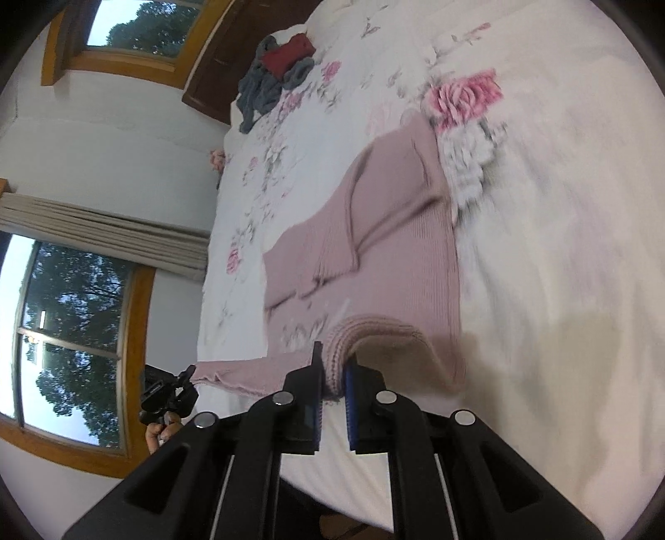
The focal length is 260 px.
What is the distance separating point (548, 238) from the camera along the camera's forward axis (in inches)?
6.07

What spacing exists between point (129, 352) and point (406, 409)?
1.73m

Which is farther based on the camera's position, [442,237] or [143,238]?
[143,238]

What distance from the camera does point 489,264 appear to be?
0.653ft

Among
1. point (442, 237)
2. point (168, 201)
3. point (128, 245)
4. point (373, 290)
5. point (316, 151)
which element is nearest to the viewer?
point (442, 237)

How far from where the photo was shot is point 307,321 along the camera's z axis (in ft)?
1.44

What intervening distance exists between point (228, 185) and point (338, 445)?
1.23m

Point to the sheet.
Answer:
(560, 249)

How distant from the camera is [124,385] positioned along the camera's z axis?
1073 millimetres

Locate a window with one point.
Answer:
(70,320)

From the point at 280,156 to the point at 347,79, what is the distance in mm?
338

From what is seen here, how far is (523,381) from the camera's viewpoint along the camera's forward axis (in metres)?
0.15

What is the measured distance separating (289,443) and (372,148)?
1.368 feet

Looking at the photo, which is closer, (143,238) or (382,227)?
(382,227)

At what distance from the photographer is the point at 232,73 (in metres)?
1.20

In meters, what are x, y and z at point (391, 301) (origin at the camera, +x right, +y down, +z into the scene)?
(0.069, 0.022, 0.291)

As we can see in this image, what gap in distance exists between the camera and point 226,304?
805mm

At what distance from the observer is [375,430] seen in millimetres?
70

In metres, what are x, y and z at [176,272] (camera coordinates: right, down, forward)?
(-1.008, -0.061, 1.424)
